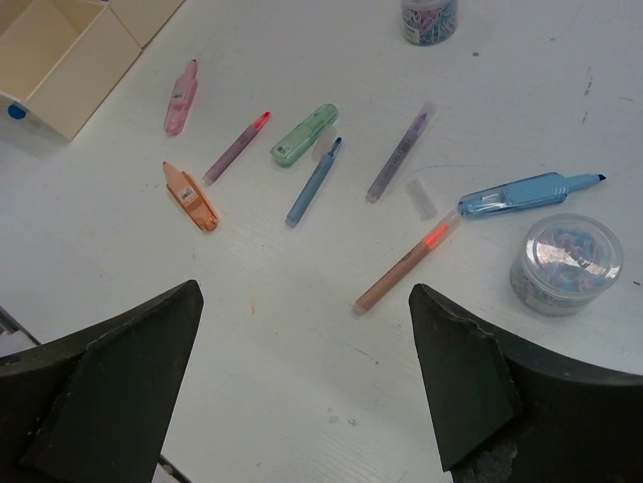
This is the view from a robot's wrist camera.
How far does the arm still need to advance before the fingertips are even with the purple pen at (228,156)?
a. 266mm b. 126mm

a

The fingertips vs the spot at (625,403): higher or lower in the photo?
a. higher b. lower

a

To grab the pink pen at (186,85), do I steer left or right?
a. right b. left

b

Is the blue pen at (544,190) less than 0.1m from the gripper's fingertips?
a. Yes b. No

b

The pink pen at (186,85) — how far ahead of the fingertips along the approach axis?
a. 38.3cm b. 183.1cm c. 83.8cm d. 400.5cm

a

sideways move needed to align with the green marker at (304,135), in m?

0.013m to the left

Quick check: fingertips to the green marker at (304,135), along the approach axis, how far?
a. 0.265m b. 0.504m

a

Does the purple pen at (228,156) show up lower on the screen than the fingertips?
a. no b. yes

a

